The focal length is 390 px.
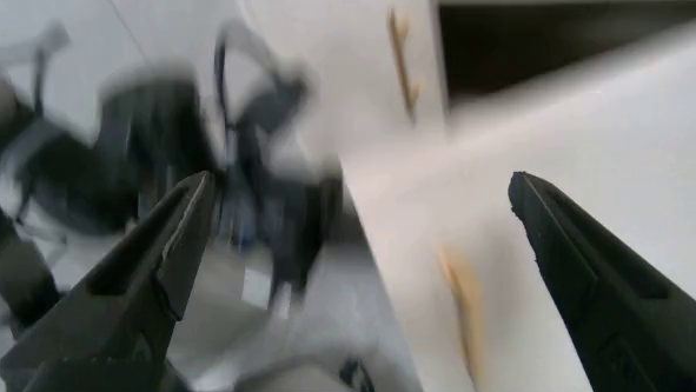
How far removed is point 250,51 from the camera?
79.9 cm

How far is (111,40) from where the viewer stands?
25.48 inches

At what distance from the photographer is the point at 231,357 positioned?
3.386 feet

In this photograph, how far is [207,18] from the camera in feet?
2.40

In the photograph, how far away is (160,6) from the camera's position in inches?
26.40

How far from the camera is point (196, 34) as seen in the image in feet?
2.39
